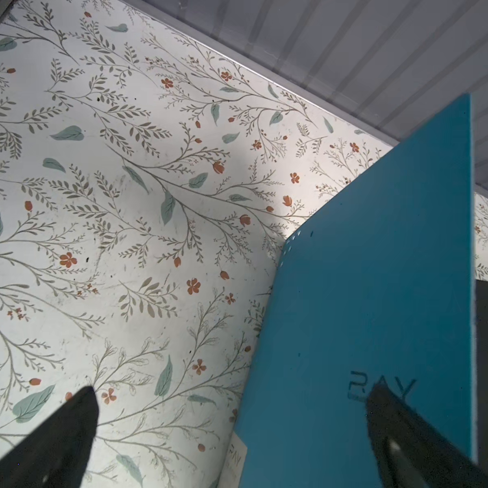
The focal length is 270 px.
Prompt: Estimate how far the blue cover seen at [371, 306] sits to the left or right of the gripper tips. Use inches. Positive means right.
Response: 3.0

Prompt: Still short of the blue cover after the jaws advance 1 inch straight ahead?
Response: Yes

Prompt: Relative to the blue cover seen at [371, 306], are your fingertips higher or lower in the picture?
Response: Lower

